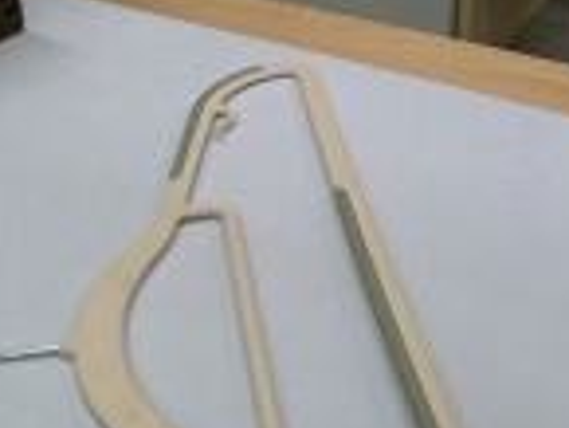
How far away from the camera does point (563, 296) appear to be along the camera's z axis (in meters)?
0.338

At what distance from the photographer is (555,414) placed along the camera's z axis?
29.1 cm

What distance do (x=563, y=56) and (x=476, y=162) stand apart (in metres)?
1.515

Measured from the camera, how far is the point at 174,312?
1.116 feet

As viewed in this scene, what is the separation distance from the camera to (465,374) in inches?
12.08

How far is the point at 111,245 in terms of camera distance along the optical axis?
0.376m

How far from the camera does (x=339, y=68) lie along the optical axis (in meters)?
0.498

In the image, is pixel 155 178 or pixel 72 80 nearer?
pixel 155 178

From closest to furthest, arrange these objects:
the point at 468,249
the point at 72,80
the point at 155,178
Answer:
the point at 468,249, the point at 155,178, the point at 72,80

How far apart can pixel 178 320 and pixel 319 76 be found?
20.1 cm

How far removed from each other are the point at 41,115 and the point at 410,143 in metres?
0.204

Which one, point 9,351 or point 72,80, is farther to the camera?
point 72,80

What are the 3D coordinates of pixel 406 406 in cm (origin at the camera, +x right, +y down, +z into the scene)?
(4.2, 6.6, 29.7)

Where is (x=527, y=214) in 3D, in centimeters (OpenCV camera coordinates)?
(10.7, 0.0, 37.9)

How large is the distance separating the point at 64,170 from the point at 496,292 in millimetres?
218

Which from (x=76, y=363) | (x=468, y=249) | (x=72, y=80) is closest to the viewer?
(x=76, y=363)

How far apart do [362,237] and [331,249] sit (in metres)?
0.014

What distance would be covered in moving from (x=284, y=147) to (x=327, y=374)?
0.508ft

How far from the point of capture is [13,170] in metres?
0.428

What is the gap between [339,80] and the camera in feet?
1.597

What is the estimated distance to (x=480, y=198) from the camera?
15.42 inches

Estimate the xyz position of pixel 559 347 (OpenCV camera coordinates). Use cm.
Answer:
(10.0, 4.9, 31.6)

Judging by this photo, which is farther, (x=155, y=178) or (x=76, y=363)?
(x=155, y=178)
